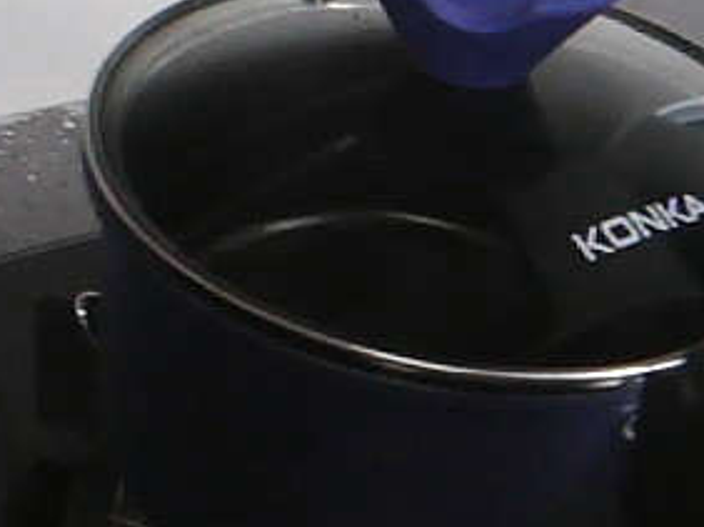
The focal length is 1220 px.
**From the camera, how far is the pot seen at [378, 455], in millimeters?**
approx. 239 millimeters

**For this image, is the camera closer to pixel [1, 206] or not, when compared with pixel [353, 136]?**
no

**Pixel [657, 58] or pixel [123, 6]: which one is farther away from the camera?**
pixel [123, 6]

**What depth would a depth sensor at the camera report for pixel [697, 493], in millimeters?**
approx. 93 millimeters

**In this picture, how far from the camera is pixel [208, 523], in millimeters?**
approx. 273 millimeters

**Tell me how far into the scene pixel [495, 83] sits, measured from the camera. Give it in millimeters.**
approx. 267 millimeters

